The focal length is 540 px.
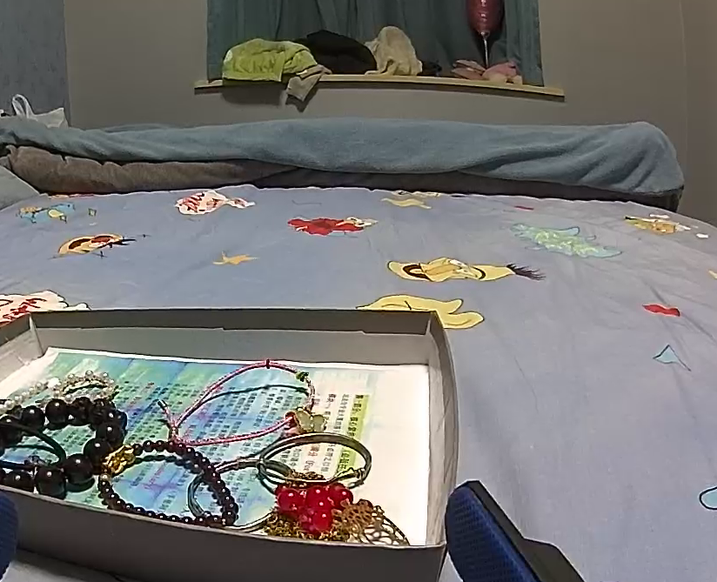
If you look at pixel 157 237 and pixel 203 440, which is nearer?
pixel 203 440

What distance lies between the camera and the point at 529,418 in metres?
0.263

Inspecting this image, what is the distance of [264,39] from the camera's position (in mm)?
2280

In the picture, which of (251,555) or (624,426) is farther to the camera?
(624,426)

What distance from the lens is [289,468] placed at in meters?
0.223

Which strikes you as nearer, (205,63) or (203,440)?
(203,440)

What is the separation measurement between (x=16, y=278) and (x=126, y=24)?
82.12 inches

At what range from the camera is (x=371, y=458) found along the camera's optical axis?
0.232m

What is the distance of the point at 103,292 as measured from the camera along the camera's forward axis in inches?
18.96

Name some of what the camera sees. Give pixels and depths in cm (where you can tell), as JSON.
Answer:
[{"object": "big black bead bracelet", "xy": [50, 440]}, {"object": "shallow grey box tray", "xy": [251, 571], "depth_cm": 14.3}, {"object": "blue cartoon-print sheet", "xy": [625, 384], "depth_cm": 29.9}]

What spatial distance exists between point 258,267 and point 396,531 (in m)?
0.422

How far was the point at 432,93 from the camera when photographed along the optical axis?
2192 mm

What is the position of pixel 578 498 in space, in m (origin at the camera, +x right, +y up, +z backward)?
(0.097, -0.082, -0.200)

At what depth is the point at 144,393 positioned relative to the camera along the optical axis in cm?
29.0

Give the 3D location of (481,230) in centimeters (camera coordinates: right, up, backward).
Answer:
(17.3, 8.5, -72.8)

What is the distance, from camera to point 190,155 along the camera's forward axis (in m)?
1.148

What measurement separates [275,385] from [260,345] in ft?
0.122

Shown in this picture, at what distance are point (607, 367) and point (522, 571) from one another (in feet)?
0.915
